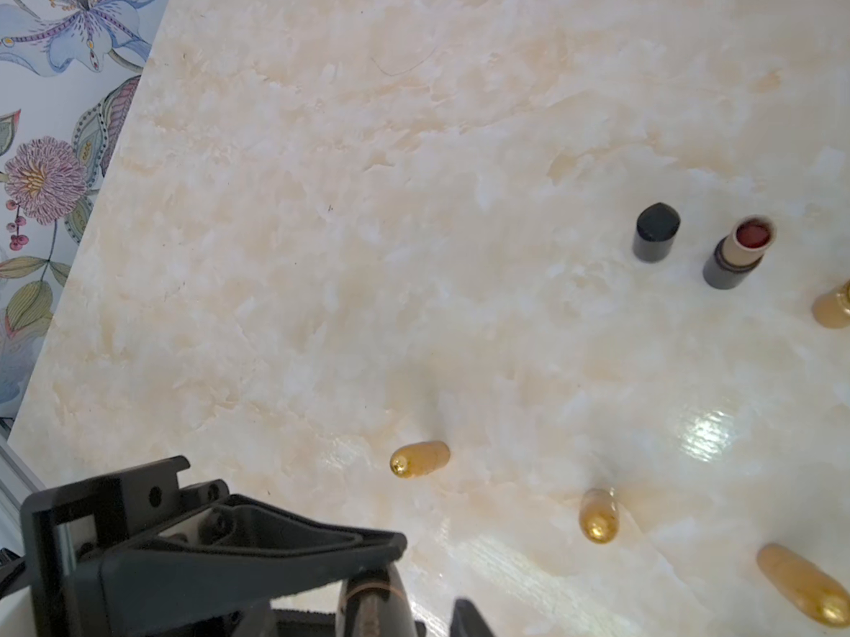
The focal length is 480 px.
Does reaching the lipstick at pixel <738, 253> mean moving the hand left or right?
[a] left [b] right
b
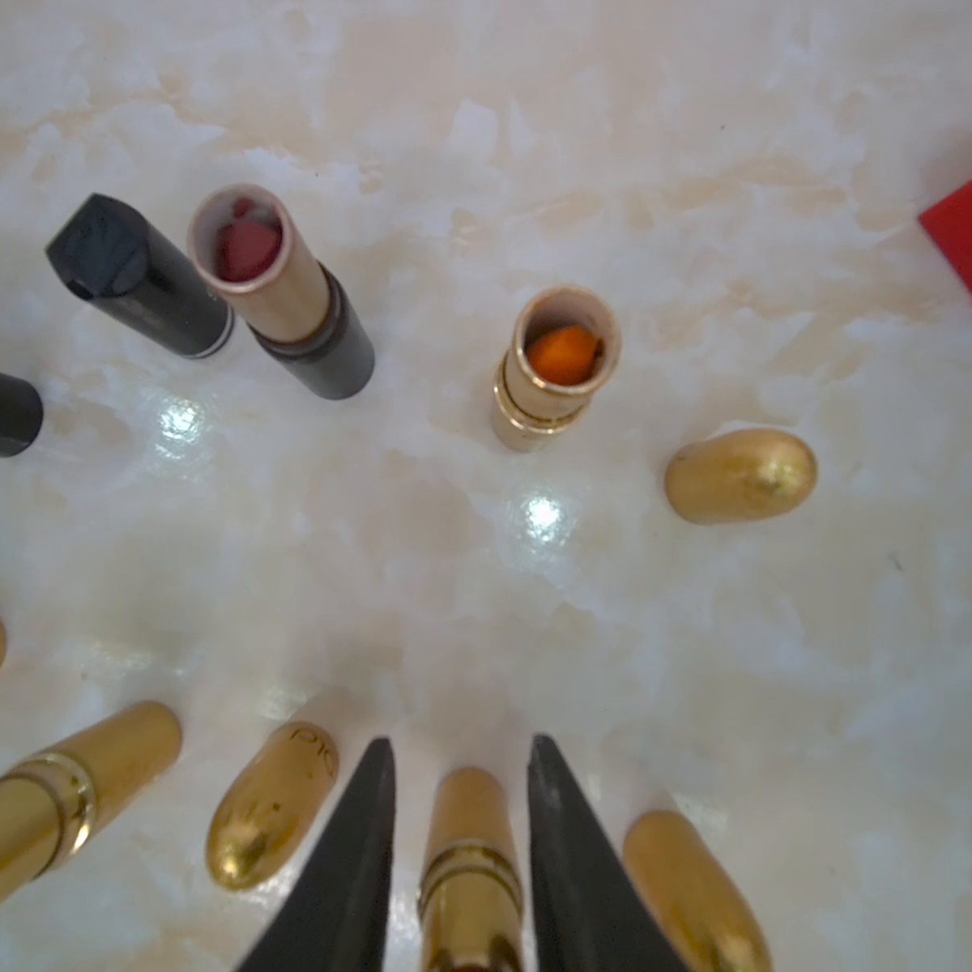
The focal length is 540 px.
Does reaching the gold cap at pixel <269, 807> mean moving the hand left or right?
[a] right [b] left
b
